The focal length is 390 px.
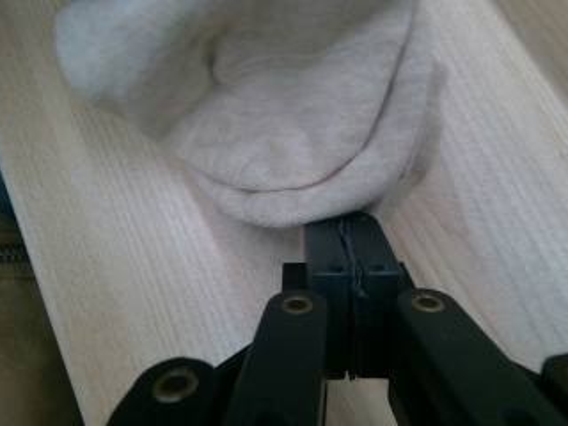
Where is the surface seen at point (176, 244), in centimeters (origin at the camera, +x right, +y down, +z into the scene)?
(-3.2, 0.9, 11.9)

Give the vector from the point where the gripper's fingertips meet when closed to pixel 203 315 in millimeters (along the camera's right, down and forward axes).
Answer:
(-38, 23, 2)

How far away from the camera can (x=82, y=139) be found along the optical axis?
0.13 metres

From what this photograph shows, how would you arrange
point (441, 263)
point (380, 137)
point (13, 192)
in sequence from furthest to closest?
1. point (13, 192)
2. point (441, 263)
3. point (380, 137)

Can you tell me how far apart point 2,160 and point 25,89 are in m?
0.03

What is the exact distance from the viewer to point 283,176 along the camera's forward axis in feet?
0.27

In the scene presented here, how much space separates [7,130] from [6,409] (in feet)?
0.31

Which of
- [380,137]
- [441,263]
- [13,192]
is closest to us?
[380,137]

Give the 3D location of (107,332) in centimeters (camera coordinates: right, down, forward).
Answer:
(-5.2, 3.6, 11.7)

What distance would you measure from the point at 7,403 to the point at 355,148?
0.481ft

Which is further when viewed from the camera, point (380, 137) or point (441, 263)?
point (441, 263)

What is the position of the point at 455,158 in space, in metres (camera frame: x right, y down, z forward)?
(0.051, -0.016, 0.111)

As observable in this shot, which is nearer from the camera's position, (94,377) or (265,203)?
(265,203)

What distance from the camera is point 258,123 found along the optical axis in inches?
3.42

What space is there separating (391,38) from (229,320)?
0.08 meters

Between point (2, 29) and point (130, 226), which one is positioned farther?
point (2, 29)

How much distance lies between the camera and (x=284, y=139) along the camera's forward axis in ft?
0.28

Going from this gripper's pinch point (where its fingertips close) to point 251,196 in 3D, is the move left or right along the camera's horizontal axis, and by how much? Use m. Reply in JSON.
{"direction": "left", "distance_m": 0.022}

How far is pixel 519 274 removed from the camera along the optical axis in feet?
0.34

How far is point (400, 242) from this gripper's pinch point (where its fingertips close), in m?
0.02

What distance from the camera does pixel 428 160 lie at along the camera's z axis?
112mm

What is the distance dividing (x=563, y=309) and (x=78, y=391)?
0.14m

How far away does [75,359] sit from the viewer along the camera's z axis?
0.12 meters

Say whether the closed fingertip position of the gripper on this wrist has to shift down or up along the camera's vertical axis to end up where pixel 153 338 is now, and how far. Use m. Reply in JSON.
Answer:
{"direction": "down", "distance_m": 0.030}

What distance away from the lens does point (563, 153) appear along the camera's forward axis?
0.11 m

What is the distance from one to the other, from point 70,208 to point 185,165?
0.131ft

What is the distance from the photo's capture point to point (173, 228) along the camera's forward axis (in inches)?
4.73
